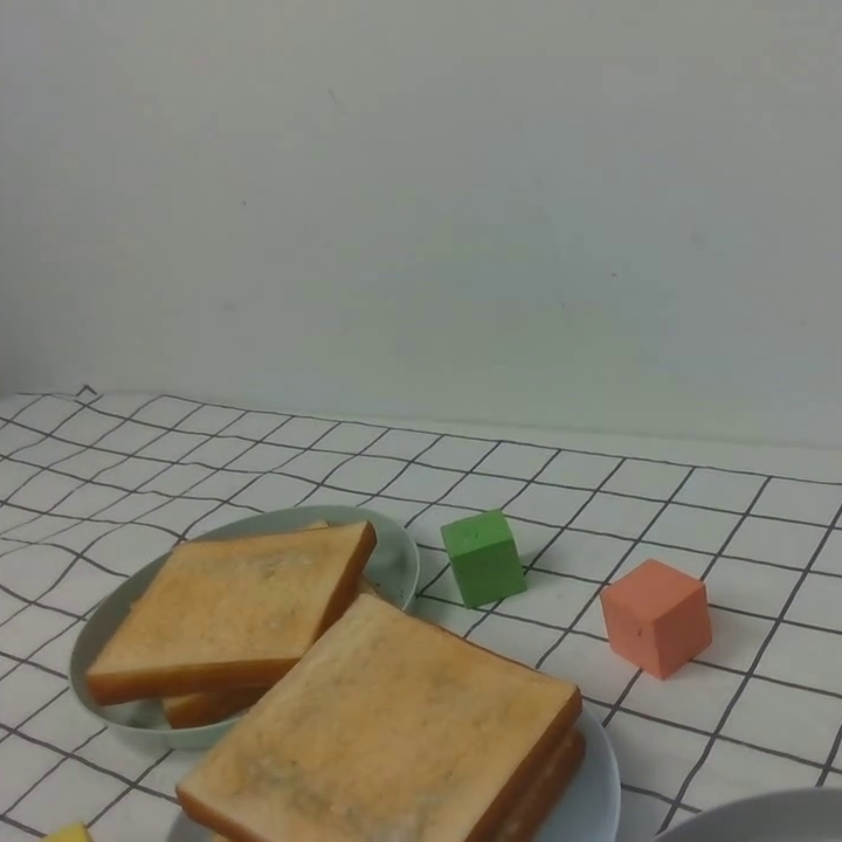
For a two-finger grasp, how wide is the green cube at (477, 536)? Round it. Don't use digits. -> Three centimetres.
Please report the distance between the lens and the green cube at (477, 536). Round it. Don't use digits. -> Fifty-six centimetres.
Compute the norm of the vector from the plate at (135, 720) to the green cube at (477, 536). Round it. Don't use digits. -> Nineteen centimetres.
